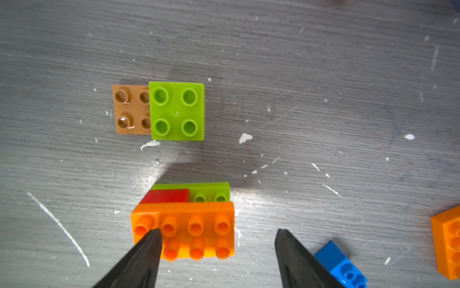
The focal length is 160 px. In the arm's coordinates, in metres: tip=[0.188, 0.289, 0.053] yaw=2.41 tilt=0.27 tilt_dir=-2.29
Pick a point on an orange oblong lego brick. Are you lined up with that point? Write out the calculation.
Orange oblong lego brick: pixel (195, 226)
Where the gripper would land: (225, 236)
Gap right in the picture ≈ -0.017 m
Gap up in the picture ≈ 0.006 m
Picture right, in the arm's axes = (cos(yaw), sin(yaw)) = (cos(2.41), sin(2.41)) = (-0.744, 0.668)
Picture up, in the arm's axes = (-sin(yaw), cos(yaw)) = (-0.668, -0.744)
Move = gap right * picture right + gap up * picture up = -0.017 * (-0.744, 0.668) + 0.006 * (-0.668, -0.744) = (0.009, -0.016) m
New position = tip + move = (0.188, 0.289) + (0.009, -0.016) = (0.197, 0.273) m
Distance to move = sqrt(0.009^2 + (-0.016)^2) = 0.018 m
Lined up (within 0.02 m)? 0.018 < 0.02, so yes
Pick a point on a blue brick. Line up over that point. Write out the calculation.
Blue brick: pixel (329, 256)
Where the gripper would land: (225, 236)
Gap right in the picture ≈ 0.091 m
Gap up in the picture ≈ -0.046 m
Picture right, in the arm's axes = (cos(yaw), sin(yaw)) = (cos(2.41), sin(2.41)) = (-0.744, 0.668)
Picture up, in the arm's axes = (-sin(yaw), cos(yaw)) = (-0.668, -0.744)
Move = gap right * picture right + gap up * picture up = 0.091 * (-0.744, 0.668) + (-0.046) * (-0.668, -0.744) = (-0.037, 0.095) m
New position = tip + move = (0.188, 0.289) + (-0.037, 0.095) = (0.151, 0.384) m
Distance to move = sqrt((-0.037)^2 + 0.095^2) = 0.102 m
Lined up before the move (within 0.02 m)? 0.102 >= 0.02, so no
